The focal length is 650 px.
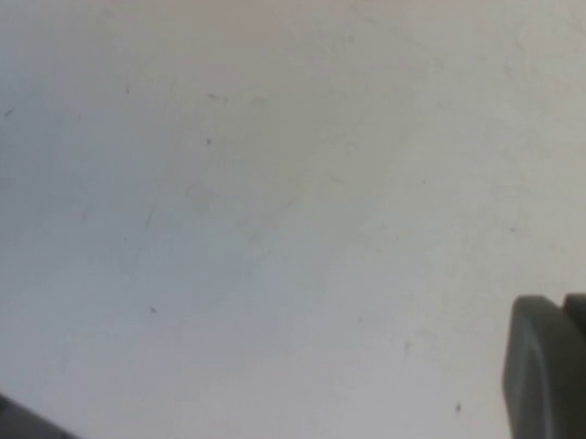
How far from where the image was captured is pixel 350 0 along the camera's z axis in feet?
1.172

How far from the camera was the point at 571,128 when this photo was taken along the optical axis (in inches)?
13.08

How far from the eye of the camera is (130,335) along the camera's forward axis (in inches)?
13.78

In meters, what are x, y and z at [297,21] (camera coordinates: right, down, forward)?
(0.003, -0.108, 0.360)

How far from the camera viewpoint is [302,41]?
1.176 feet

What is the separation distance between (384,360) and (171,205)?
0.139m

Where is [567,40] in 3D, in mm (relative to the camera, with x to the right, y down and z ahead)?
(141, -92, 338)

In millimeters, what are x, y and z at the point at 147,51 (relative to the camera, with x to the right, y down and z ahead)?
(-81, -94, 371)

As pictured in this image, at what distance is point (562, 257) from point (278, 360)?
15.2cm

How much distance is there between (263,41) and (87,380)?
204mm

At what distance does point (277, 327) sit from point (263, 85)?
0.130 meters

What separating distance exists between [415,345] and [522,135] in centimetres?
12.0

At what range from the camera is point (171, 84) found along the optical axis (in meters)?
0.366

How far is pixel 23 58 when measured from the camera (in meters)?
0.381

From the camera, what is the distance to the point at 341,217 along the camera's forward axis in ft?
1.124

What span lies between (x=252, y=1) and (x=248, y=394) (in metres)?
0.212

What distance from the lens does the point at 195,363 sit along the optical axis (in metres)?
0.343

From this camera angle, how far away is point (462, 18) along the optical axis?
347mm
